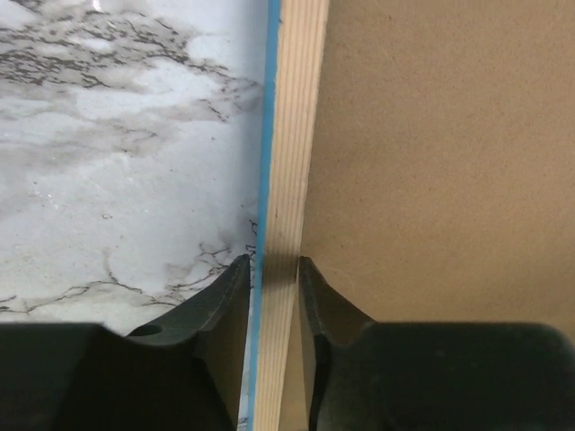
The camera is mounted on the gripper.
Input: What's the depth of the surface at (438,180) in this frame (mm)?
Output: 150
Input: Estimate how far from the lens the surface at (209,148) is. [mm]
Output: 134
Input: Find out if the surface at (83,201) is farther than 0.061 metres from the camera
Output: Yes.
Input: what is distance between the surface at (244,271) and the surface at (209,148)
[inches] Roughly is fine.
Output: 2
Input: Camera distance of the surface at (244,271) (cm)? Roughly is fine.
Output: 12
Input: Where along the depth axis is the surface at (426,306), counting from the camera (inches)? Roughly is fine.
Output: 8
